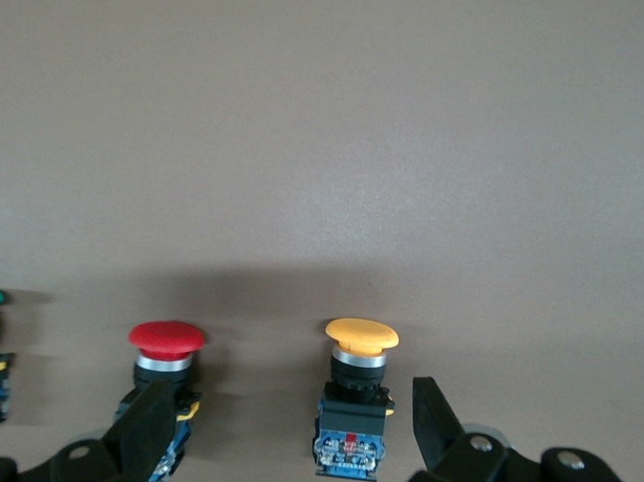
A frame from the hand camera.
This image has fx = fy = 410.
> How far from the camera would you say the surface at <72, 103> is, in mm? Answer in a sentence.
The surface at <72, 103> sits 238 millimeters from the camera.
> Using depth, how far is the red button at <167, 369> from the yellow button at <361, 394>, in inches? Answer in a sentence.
The straight-line distance between the red button at <167, 369> and the yellow button at <361, 394> is 4.1 inches.
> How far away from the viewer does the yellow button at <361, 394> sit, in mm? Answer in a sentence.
From the lens, the yellow button at <361, 394> is about 217 millimeters away.
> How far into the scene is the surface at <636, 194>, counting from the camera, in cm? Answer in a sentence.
The distance between the lens and the surface at <636, 194> is 23.7 centimeters.
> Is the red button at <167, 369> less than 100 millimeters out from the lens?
No
